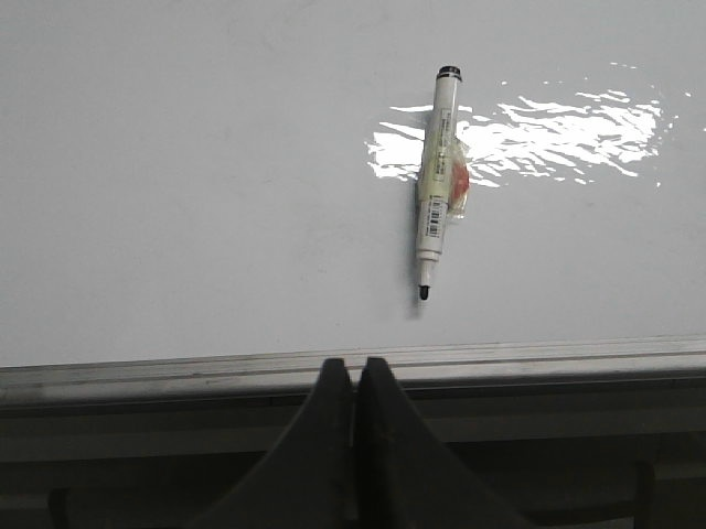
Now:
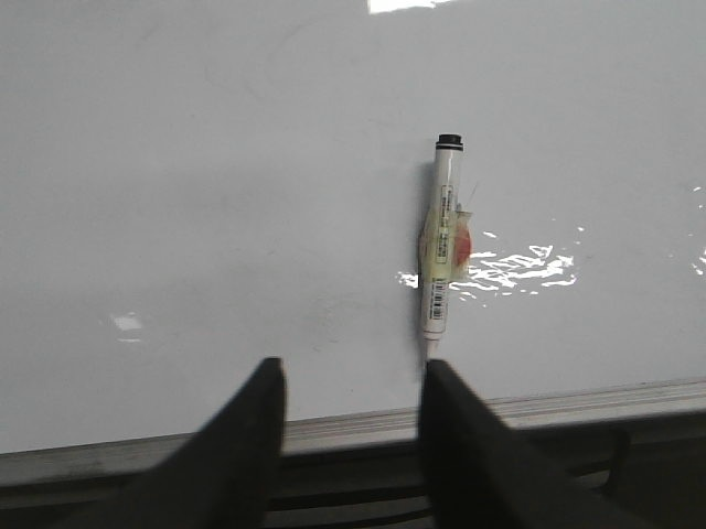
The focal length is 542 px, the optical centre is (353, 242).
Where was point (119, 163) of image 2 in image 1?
[131, 92]
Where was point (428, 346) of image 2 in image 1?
[424, 268]
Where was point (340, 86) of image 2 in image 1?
[347, 43]
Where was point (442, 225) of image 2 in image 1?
[441, 144]
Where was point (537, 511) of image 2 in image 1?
on the gripper
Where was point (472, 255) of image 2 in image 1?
[470, 194]
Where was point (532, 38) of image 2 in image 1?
[522, 16]
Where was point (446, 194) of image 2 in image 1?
[445, 116]
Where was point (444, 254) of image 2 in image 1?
[441, 171]
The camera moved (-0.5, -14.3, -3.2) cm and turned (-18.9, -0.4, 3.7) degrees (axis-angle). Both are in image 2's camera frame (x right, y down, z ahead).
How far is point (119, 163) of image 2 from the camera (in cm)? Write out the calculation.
In image 1: (131, 92)
Lens distortion: small
With the camera's turn undone = (131, 92) rotated by (18.9, 0.4, -3.7) degrees = (83, -109)
Disparity in y = -109 - 163 = -272 px
Pixels from centre = -109 - 242 = -351 px
Depth = (focal length * move down - pixels from centre * move ahead) / disparity = (542 * (-14.3) - (-351) * (-3.2)) / (-272) = (-7750.6 - 1123.2) / (-272) = -8873.8 / (-272) = 32.6 cm
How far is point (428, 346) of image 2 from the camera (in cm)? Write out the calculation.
In image 1: (424, 268)
Lens distortion: small
With the camera's turn undone = (424, 268) rotated by (18.9, 0.4, -3.7) degrees = (427, 80)
Disparity in y = 80 - 346 = -266 px
Pixels from centre = 80 - 242 = -162 px
Depth = (focal length * move down - pixels from centre * move ahead) / disparity = (542 * (-14.3) - (-162) * (-3.2)) / (-266) = (-7750.6 - 518.4) / (-266) = -8269 / (-266) = 31.1 cm
